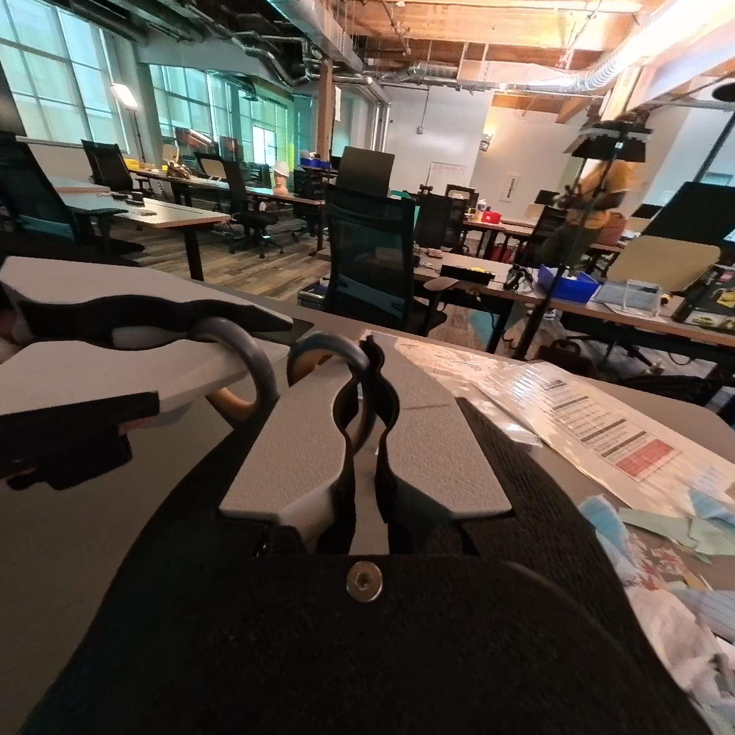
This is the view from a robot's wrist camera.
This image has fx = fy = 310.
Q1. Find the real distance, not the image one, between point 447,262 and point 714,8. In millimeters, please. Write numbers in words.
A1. Three thousand seven hundred twenty-three millimetres

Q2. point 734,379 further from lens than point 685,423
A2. Yes

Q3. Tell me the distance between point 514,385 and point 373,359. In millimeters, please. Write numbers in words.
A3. Four hundred forty-two millimetres

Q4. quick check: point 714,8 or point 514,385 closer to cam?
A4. Point 514,385

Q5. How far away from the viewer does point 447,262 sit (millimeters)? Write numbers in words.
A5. One thousand nine hundred fifty-seven millimetres

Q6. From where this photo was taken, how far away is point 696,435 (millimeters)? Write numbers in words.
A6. Four hundred forty-nine millimetres

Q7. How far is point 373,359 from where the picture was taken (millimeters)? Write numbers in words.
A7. One hundred twenty-three millimetres

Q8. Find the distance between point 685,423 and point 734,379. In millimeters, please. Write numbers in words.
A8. Two thousand one hundred eighty-eight millimetres

